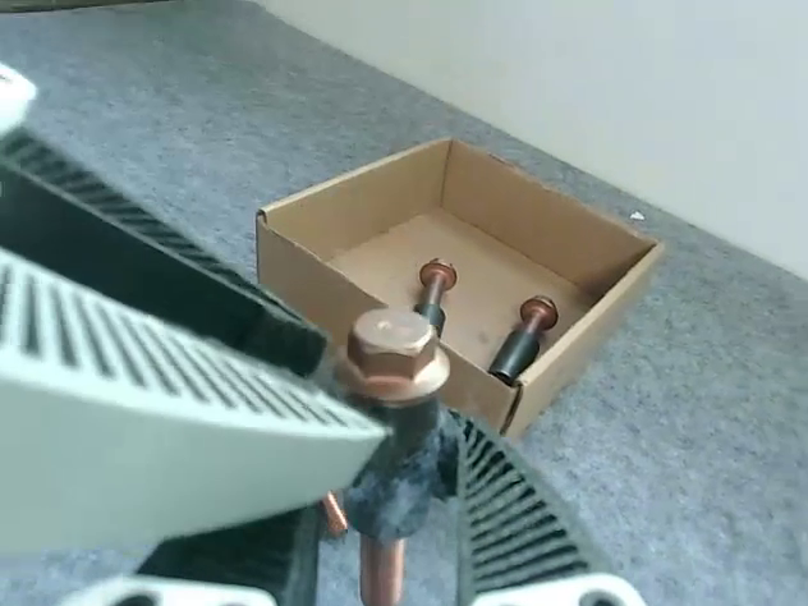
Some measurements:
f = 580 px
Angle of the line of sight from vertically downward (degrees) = 50
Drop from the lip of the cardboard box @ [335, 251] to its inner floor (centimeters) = 4.8
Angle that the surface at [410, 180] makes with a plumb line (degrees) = 2
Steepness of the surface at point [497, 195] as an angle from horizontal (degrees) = 87
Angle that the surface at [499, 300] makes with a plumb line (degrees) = 89
